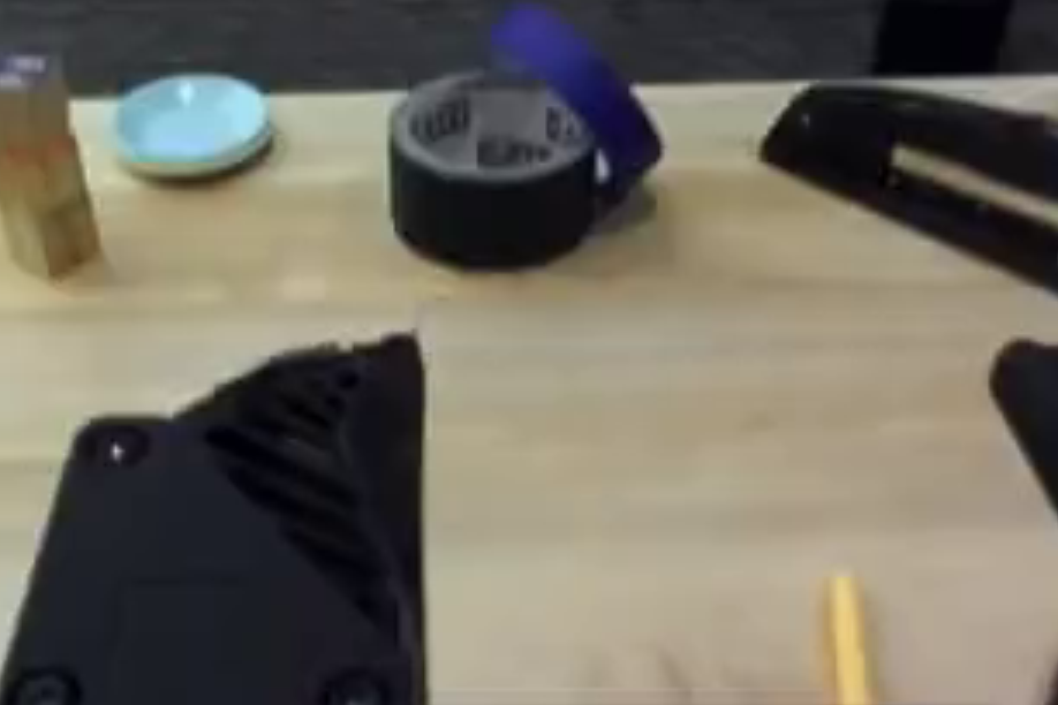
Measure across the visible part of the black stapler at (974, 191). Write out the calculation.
Actual span ≈ 6.2 cm
Opposite edges: (954, 245), (1006, 113)
Span in the image = √((1006 − 954)² + (245 − 113)²) = 142 px
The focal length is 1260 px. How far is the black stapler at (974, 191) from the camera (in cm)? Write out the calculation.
Depth = focal length × actual span ÷ span in the image = 1260 × 6.2 ÷ 142 = 55.0 cm
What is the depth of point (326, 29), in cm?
275.2
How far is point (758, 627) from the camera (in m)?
0.402
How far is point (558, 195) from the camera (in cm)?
53.8
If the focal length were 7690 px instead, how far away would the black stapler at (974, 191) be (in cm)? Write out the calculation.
Depth = focal length × actual span ÷ span in the image = 7690 × 6.2 ÷ 142 = 335.8 cm
